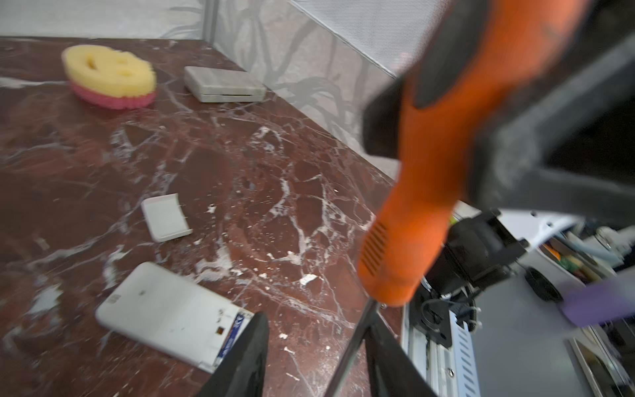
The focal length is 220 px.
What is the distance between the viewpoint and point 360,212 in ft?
1.474

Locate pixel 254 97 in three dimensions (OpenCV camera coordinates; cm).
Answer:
(-14.5, -22.1, 52.3)

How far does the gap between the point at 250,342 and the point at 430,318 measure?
1.158ft

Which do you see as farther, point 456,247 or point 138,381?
point 456,247

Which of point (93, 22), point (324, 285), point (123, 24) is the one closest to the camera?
point (324, 285)

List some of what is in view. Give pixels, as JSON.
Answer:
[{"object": "orange-handled screwdriver", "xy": [429, 172]}]

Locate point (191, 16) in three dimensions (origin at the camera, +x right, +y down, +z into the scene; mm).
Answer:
(-337, -459, 601)

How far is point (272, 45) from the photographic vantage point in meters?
0.622

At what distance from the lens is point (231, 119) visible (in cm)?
45.1

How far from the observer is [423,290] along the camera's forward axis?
371 millimetres

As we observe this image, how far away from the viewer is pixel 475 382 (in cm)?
31.4

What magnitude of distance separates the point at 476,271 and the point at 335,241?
20.3 centimetres

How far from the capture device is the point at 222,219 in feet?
0.989

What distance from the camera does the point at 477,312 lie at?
41.1 cm

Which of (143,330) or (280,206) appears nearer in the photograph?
(143,330)

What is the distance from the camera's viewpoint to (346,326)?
0.285 metres

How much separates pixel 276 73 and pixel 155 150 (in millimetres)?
446

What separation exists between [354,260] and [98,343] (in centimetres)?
30.0
